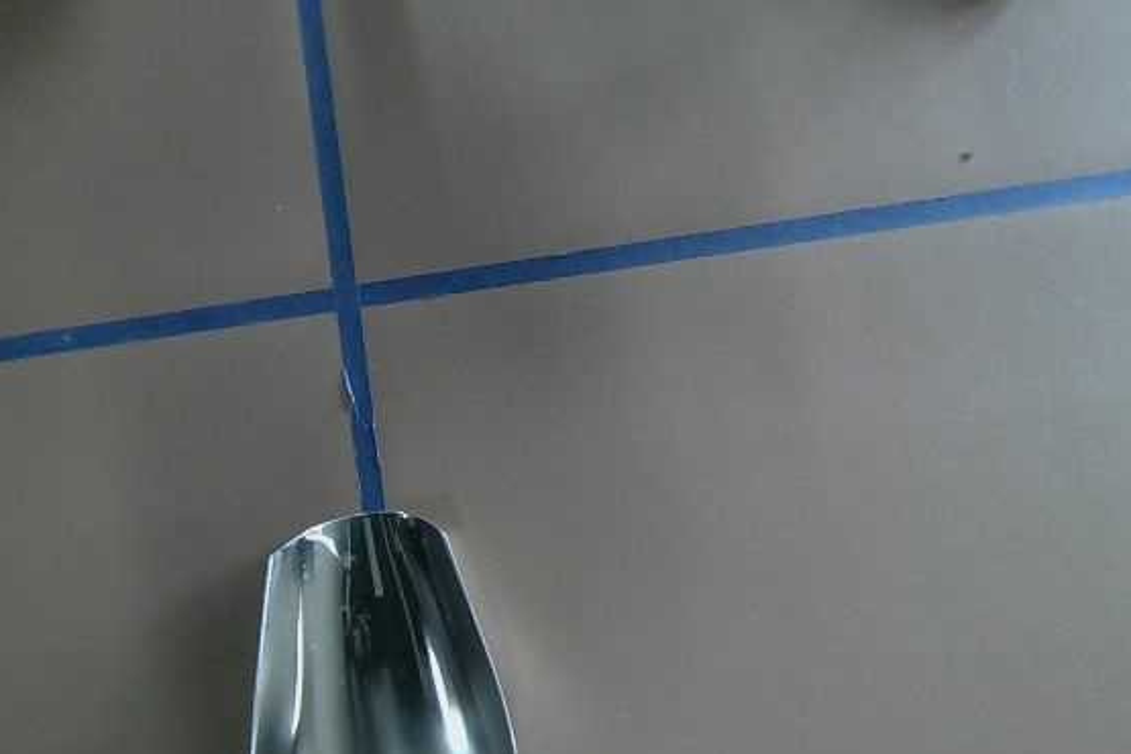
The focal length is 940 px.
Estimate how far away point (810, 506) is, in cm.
38.0
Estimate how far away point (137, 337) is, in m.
0.390
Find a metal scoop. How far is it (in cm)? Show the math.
Location: (380, 722)
Endpoints: (253, 744), (514, 744)
Apparent span = 514 - 253 = 261 px
Physical span ≈ 9.6 cm
Depth = focal length · physical span / apparent span = 940 · 9.6 / 261 = 34.6 cm
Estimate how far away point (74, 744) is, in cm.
38.6
